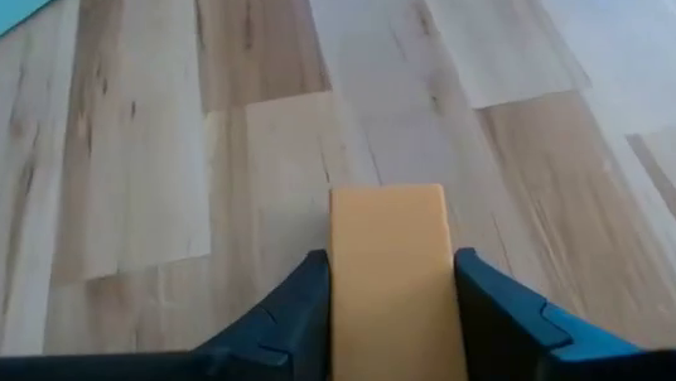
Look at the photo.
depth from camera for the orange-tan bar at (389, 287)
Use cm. 9.0 cm
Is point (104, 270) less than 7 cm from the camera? No
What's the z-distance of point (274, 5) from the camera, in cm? 13.8 cm
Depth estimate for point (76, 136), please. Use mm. 121 mm
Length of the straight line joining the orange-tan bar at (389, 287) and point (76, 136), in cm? 9.9 cm
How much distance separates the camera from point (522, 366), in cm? 6.3 cm
